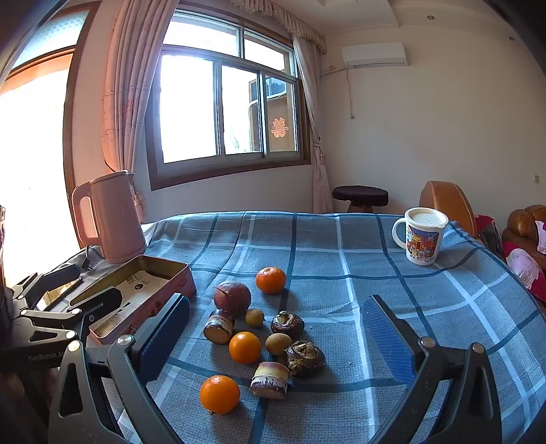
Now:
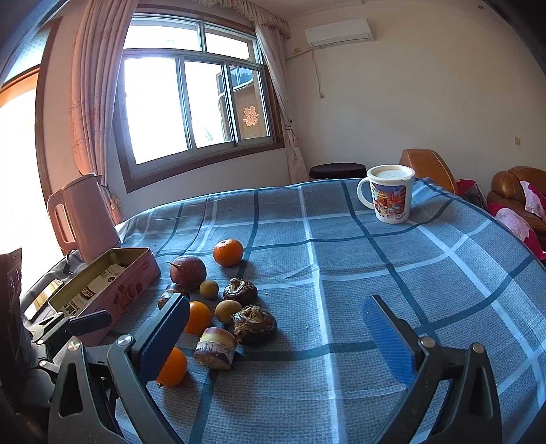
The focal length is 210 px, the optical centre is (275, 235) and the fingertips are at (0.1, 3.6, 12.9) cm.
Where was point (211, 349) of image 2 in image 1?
[272, 383]
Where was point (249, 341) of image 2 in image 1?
[301, 374]
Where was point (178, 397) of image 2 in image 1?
[229, 423]
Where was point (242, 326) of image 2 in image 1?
[298, 361]
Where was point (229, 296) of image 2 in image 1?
[279, 329]
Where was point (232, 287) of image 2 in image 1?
[281, 319]
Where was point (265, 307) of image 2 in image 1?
[312, 342]
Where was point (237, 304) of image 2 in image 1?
[287, 338]
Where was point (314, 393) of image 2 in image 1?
[356, 420]
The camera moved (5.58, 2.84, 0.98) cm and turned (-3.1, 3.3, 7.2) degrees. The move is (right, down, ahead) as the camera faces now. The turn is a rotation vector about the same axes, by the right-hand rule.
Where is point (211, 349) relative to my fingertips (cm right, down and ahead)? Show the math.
In image 1: (272, 383)
Lens distortion: too large to triangulate
Estimated depth: about 14.7 cm
Right of the camera: about -5.2 cm
Down from the camera: about 9.3 cm
From the fingertips = (right, down, depth) - fingertips = (-5.2, 9.3, 14.7) - (0.1, 3.6, 12.9) = (-5.3, 5.7, 1.8) cm
Between the fingers? no
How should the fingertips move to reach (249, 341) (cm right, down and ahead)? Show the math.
In image 1: (301, 374)
Lens distortion: too large to triangulate
Estimated depth: about 17.2 cm
Right of the camera: about -2.4 cm
Down from the camera: about 9.6 cm
From the fingertips = (right, down, depth) - fingertips = (-2.4, 9.6, 17.2) - (0.1, 3.6, 12.9) = (-2.5, 6.0, 4.3) cm
Between the fingers? no
